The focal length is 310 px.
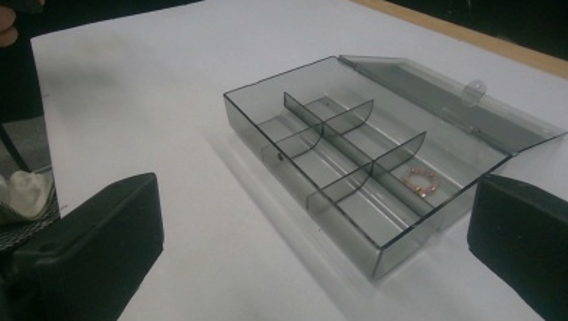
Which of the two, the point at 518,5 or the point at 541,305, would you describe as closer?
the point at 541,305

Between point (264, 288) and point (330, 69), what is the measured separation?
221 millimetres

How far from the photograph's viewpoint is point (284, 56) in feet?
1.367

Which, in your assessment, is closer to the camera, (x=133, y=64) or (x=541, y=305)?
(x=541, y=305)

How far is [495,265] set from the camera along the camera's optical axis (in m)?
0.080

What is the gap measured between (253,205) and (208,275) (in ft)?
0.201

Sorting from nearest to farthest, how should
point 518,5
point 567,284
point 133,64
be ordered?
point 567,284 < point 133,64 < point 518,5

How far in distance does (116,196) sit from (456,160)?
0.244m

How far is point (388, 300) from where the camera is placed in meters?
0.183

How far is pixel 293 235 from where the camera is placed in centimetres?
21.6

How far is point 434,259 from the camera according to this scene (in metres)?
0.200

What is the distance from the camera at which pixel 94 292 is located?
0.195ft

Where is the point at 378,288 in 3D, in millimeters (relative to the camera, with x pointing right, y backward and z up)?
(57, -188, -77)

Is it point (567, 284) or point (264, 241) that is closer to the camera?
point (567, 284)

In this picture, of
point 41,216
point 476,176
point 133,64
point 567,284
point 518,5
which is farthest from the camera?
point 518,5

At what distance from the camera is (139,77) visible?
385 mm

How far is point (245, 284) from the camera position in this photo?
0.626 feet

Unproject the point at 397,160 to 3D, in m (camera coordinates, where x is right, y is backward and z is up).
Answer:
(0.090, -0.250, 0.000)

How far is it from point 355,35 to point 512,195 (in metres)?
0.435

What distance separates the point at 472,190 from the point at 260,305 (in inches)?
5.75

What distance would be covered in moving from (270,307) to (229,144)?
0.499 ft

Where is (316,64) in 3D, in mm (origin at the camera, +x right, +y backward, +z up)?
(31, -303, 93)

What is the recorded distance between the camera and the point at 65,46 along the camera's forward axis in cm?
45.6
